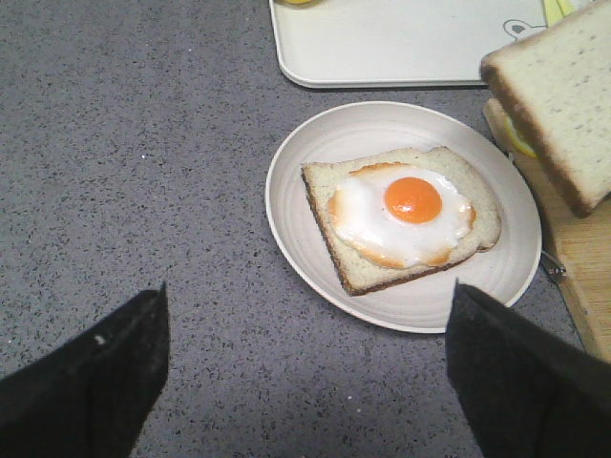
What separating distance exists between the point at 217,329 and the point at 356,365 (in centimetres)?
9.0

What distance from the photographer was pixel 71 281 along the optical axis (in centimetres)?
30.4

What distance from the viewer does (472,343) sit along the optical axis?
0.092 meters

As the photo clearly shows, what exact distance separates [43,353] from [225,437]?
11.9 centimetres

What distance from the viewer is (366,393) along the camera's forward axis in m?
0.285

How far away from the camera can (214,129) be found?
0.392 meters

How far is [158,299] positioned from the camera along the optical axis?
9.7 cm

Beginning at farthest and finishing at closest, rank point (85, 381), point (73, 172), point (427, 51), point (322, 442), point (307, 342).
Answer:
point (427, 51) → point (73, 172) → point (307, 342) → point (322, 442) → point (85, 381)

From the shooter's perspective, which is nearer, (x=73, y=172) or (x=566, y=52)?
(x=566, y=52)

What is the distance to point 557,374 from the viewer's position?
0.071m

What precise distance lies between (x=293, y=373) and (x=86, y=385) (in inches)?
8.95

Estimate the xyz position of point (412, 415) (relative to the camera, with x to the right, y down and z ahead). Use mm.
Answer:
(63, 124, 281)

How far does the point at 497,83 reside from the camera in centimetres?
27.9

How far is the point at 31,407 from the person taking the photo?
63mm

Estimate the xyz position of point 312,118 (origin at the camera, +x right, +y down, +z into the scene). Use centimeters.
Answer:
(0.5, -7.1, 37.3)

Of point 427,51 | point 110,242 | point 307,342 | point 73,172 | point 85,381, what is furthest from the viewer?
point 427,51

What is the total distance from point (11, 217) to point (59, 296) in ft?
0.243

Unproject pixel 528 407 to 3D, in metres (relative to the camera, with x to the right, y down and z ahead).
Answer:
(0.036, 0.033, 0.077)

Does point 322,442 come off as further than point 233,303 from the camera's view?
No

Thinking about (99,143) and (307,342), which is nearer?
(307,342)

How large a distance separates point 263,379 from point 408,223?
141 mm

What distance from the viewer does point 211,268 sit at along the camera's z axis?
320 mm

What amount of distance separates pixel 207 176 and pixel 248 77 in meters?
0.120
